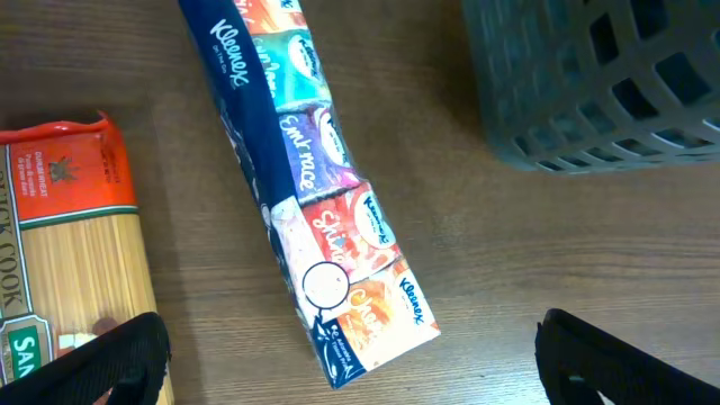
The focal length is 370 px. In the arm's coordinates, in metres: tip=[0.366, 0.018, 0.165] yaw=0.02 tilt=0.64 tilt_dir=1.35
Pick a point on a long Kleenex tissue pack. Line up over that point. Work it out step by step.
Long Kleenex tissue pack: at (361, 304)
Going straight down, the gripper lands at: (323, 295)
Offset right in the image ≈ 0.023 m
Offset up in the image ≈ -0.004 m
Image right, in the arm's axes = (cos(yaw), sin(yaw)) = (cos(0.02), sin(0.02)) = (1.000, 0.020)
Image up, in the arm's axes = (-sin(yaw), cos(yaw)) = (-0.020, 1.000)
Move = offset right * image right + offset up * image up = 0.023 * (1.000, 0.020) + (-0.004) * (-0.020, 1.000) = (0.023, -0.004) m
New position = tip + move = (0.366, 0.018) + (0.023, -0.004) = (0.389, 0.014) m
Distance to move = sqrt(0.023^2 + (-0.004)^2) = 0.023 m
Lined up already (within 0.02 m)? 0.023 >= 0.02, so no
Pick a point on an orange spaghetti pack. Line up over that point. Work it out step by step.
Orange spaghetti pack: at (75, 288)
Going straight down, the gripper lands at: (323, 295)
Offset right in the image ≈ -0.142 m
Offset up in the image ≈ 0.002 m
Image right, in the arm's axes = (cos(yaw), sin(yaw)) = (cos(0.02), sin(0.02)) = (1.000, 0.020)
Image up, in the arm's axes = (-sin(yaw), cos(yaw)) = (-0.020, 1.000)
Move = offset right * image right + offset up * image up = -0.142 * (1.000, 0.020) + 0.002 * (-0.020, 1.000) = (-0.142, -0.001) m
New position = tip + move = (0.366, 0.018) + (-0.142, -0.001) = (0.224, 0.017) m
Distance to move = sqrt((-0.142)^2 + (-0.001)^2) = 0.142 m
Lined up already (within 0.02 m)? 0.142 >= 0.02, so no
